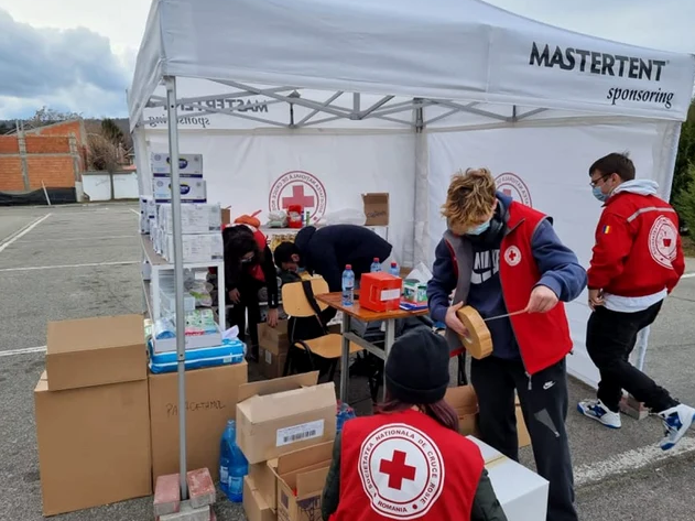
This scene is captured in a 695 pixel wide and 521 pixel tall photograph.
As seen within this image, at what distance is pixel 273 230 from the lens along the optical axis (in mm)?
5127

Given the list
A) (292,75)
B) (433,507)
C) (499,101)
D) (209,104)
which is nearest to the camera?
(433,507)

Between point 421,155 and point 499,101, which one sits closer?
point 499,101

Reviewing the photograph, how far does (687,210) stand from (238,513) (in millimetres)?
11153

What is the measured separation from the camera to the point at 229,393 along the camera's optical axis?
2497mm

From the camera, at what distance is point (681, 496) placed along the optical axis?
2.45 meters

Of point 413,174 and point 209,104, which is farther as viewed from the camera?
point 413,174

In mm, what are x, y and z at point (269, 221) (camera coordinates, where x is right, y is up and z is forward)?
(-795, 392, 5220)

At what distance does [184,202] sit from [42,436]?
5.18 ft

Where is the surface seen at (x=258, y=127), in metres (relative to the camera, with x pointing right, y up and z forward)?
(-0.90, 1.34, 5.17)

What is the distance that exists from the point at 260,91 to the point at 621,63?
1918mm

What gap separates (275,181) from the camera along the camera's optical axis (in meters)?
5.33

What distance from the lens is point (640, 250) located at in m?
2.60

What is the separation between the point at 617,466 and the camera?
2.68m

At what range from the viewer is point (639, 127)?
10.3ft

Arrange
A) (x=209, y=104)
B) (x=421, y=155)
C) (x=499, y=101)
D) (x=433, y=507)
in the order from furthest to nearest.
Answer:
(x=421, y=155), (x=209, y=104), (x=499, y=101), (x=433, y=507)

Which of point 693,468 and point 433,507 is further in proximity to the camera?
point 693,468

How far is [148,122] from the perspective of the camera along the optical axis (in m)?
4.49

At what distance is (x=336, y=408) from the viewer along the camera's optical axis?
2.39 metres

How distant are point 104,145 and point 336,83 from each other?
39.1 m

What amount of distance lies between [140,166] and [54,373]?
311 centimetres

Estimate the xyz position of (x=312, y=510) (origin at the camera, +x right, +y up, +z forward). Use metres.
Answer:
(-0.13, -0.94, 1.94)

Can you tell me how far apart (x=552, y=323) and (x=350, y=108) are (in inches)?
144
